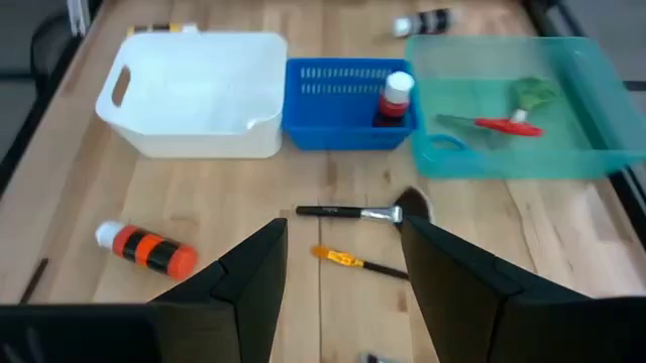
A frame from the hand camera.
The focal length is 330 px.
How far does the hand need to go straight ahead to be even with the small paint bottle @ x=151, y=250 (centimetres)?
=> The small paint bottle @ x=151, y=250: 17.4 cm.
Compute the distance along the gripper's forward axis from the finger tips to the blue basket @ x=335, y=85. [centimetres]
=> About 36.5 cm.
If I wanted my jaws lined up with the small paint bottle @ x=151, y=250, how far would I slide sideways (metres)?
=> Probably 0.174 m left.
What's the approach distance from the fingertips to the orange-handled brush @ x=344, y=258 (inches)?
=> That'd be 7.7 in.
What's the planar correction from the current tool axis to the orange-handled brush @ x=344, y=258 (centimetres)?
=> Shift 1.3 cm right and 14.2 cm down.
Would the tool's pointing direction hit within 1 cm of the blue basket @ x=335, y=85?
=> no
